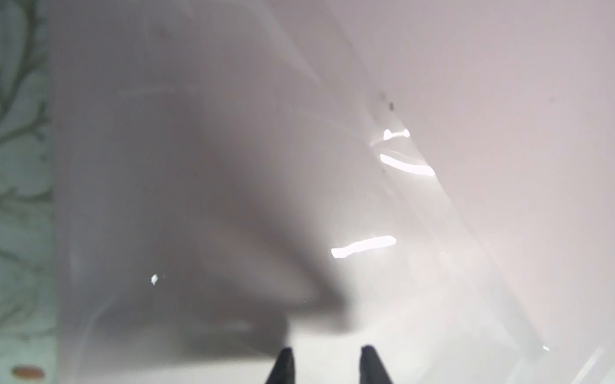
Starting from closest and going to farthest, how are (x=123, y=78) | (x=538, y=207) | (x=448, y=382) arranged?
1. (x=123, y=78)
2. (x=538, y=207)
3. (x=448, y=382)

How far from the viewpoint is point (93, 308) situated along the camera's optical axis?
0.088 meters

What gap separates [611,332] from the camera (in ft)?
0.443

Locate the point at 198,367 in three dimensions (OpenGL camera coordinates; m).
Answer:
(-0.036, -0.056, -0.102)

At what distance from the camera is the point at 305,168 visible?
81 millimetres

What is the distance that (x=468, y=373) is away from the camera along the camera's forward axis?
12.8 cm

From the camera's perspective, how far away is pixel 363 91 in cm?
7.5

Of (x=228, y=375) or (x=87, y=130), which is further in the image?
(x=228, y=375)

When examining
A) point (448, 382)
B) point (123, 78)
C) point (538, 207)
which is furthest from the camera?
point (448, 382)

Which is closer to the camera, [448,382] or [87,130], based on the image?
[87,130]

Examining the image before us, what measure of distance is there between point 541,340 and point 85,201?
0.181 meters

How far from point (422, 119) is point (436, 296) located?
6.4cm

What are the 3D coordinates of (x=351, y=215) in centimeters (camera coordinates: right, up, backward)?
(1.4, -0.7, -8.9)

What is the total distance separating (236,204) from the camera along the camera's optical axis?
0.082m

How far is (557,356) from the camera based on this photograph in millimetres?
135

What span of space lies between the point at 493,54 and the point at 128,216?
0.339ft

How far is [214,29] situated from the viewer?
67mm

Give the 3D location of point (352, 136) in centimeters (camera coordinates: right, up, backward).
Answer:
(1.3, 1.4, -7.9)

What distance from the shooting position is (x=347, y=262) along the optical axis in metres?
0.096

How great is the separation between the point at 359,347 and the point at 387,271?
33 millimetres

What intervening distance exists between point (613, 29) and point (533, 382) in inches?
5.92
